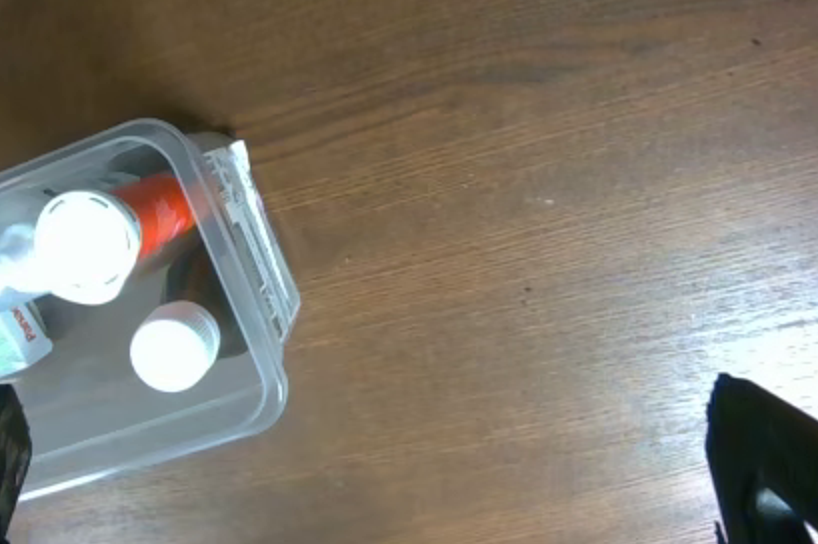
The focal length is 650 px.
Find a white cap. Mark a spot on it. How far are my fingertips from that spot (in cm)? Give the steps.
Where the fingertips would meet: at (340, 422), depth ≈ 9.5 cm
White cap: at (177, 337), depth ≈ 24.0 cm
Ahead = object depth - fingertip depth = 24.0 - 9.5 = 14.5 cm
Right of the fingertips ≈ -6.1 cm
Down from the fingertips ≈ 2.2 cm
Straight-line distance = √(ahead² + right² + down²) = √(14.5² + (-6.1)² + 2.2²) = 15.9 cm
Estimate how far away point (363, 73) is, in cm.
32.9
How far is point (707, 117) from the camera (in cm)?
31.0
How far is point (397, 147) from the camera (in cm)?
33.3
